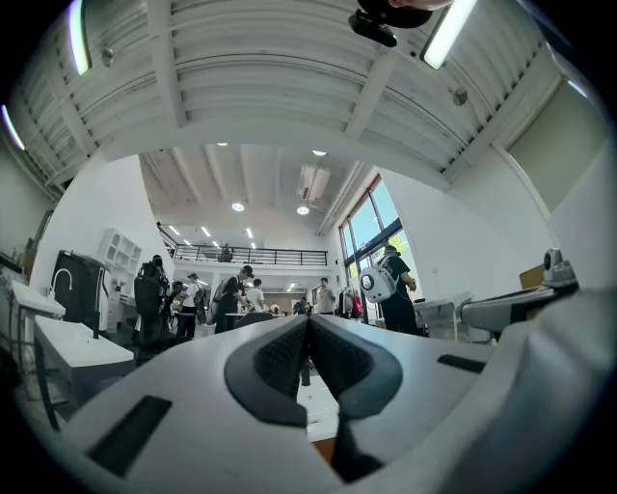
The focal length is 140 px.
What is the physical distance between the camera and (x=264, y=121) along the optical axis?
117.9 centimetres

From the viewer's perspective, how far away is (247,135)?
1.174m

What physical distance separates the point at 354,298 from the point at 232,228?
6.011m

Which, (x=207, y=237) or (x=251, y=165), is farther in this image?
(x=207, y=237)

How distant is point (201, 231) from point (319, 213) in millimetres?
6018

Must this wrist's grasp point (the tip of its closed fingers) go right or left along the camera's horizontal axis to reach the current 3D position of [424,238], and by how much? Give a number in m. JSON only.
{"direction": "right", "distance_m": 2.238}

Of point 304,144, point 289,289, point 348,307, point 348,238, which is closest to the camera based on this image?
point 304,144

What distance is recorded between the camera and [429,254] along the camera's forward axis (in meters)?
2.195

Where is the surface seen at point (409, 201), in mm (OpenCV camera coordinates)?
(2195, -940, 2641)

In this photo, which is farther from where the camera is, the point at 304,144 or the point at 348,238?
the point at 348,238

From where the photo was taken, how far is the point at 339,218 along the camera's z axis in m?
6.089

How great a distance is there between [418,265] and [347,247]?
373.2 centimetres

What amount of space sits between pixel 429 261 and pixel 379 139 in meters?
2.235

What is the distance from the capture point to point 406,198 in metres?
2.709

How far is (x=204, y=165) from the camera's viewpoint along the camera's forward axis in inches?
189.55

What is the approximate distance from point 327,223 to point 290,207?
2.029 metres

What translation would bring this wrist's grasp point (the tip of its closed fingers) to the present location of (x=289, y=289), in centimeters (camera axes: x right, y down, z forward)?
(-86.0, 229.4, 730.7)

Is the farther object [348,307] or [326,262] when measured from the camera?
[326,262]

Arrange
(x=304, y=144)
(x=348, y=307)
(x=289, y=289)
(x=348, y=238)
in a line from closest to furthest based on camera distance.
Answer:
(x=304, y=144)
(x=348, y=307)
(x=348, y=238)
(x=289, y=289)

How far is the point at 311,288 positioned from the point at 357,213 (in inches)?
174.44

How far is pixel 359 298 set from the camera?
451.1 centimetres

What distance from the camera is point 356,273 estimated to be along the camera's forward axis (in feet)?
17.187

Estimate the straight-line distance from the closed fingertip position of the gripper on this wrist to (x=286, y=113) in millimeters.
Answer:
1782

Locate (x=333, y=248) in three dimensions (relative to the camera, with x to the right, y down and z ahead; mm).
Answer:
(1262, 144, 6667)

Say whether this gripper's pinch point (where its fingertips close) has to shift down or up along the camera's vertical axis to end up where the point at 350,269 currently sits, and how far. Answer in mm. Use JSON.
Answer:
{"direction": "down", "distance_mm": 930}

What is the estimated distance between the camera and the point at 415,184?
2449 mm

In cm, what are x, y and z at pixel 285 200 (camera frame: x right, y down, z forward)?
(-95.8, -215.9, 672.8)
